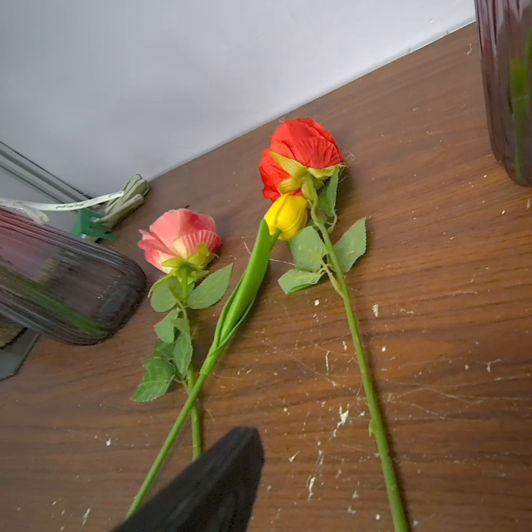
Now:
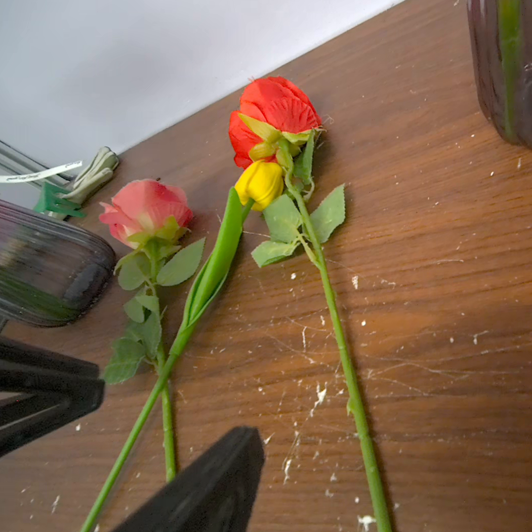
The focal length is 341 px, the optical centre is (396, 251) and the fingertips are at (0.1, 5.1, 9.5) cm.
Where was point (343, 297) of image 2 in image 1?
[364, 324]
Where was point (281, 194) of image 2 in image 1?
[306, 225]
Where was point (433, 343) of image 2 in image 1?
[449, 369]
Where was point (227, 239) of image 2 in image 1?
[256, 267]
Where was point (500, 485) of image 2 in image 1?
[512, 505]
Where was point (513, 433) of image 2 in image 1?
[524, 456]
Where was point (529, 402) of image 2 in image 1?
out of view
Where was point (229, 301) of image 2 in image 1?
[256, 324]
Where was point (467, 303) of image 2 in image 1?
[480, 333]
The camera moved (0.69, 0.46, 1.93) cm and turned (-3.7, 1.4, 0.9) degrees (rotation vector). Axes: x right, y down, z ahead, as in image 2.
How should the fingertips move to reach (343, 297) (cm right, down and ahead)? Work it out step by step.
Match in image 1: (364, 324)
Lens distortion: small
With the camera's turn undone = (364, 324) rotated by (3.7, -1.4, -0.9) degrees = (357, 302)
Disparity in x = 357 - 343 = 14 px
Pixels from centre = 357 - 396 = -39 px
Depth = (focal length * move right - pixels from centre * move ahead) / disparity = (341 * 0.69 - (-39) * 1.93) / 14 = (235.29 - (-75.27)) / 14 = 310.56 / 14 = 22.2 cm
Right of the camera ≈ -3.5 cm
Down from the camera ≈ 2.8 cm
Offset = (right, down, depth) - fingertips = (-3.5, 2.8, 22.2) - (0.1, 5.1, 9.5) = (-3.6, -2.3, 12.7) cm
Between the fingers? no
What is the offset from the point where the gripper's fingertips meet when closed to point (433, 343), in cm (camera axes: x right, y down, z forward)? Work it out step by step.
Match in image 1: (449, 369)
Lens distortion: small
With the camera's turn undone = (449, 369) rotated by (3.7, -1.4, -0.9) degrees = (441, 344)
Disparity in x = 441 - 433 = 8 px, too small to triangulate
Depth by eye ≈ 18.5 cm
Right of the camera ≈ 2.0 cm
Down from the camera ≈ 4.7 cm
Offset = (right, down, depth) - fingertips = (2.0, 4.7, 18.5) - (0.1, 5.1, 9.5) = (1.9, -0.4, 9.0) cm
Between the fingers? no
